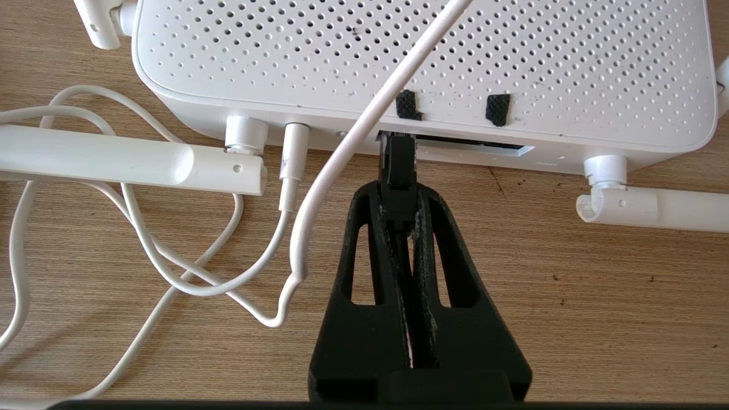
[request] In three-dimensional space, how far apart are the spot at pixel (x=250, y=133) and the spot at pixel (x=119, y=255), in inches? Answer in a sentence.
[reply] Measured point to point, the spot at pixel (x=250, y=133) and the spot at pixel (x=119, y=255) are 2.9 in apart.
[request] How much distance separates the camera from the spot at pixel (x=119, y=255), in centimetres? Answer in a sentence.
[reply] The distance between the lens and the spot at pixel (x=119, y=255) is 14.4 cm.
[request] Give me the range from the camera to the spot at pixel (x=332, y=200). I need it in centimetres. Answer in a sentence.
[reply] The distance from the camera to the spot at pixel (x=332, y=200) is 15.5 cm.
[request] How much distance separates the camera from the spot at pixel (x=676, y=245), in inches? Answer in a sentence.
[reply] The distance from the camera to the spot at pixel (x=676, y=245) is 6.7 in.
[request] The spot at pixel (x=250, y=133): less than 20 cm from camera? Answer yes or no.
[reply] Yes
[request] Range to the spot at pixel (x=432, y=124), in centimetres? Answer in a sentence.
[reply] Relative to the camera, the spot at pixel (x=432, y=124) sits at a depth of 12.7 cm.
